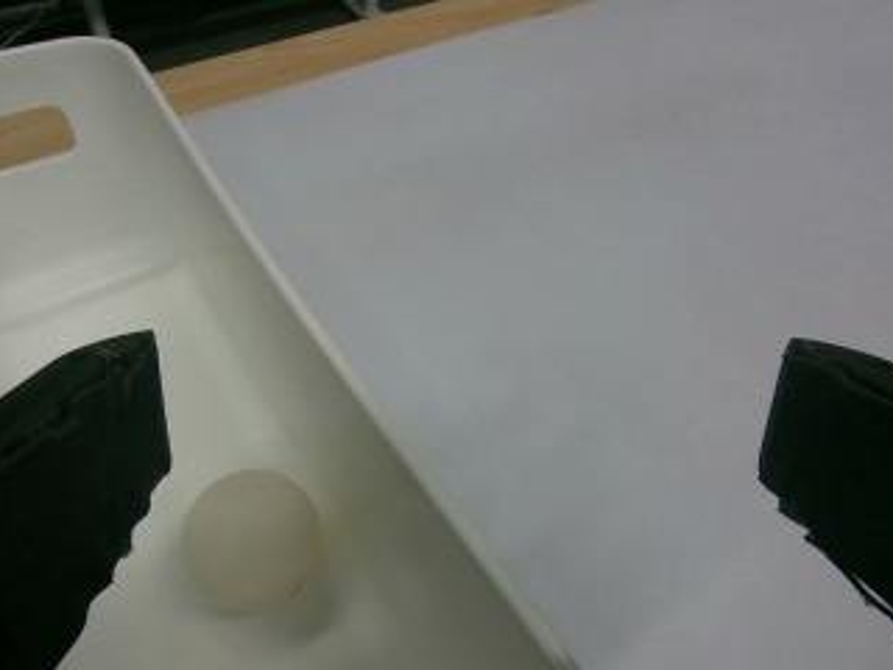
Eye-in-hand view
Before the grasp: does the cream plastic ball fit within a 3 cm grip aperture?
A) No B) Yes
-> A
